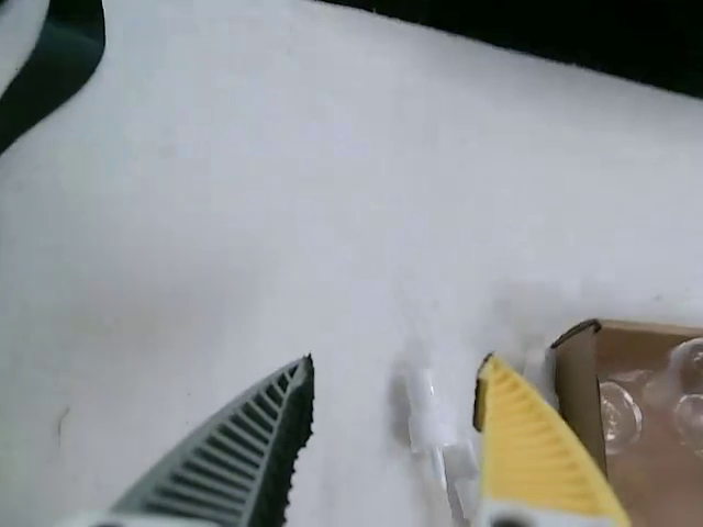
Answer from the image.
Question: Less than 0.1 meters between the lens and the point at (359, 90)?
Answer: No

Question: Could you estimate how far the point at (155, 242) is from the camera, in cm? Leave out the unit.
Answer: 27.4

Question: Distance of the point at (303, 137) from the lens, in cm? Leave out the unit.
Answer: 31.2

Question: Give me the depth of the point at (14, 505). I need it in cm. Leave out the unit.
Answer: 21.6

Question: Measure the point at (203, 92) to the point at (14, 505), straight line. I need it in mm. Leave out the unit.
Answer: 246

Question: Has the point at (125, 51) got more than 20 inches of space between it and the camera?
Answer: No

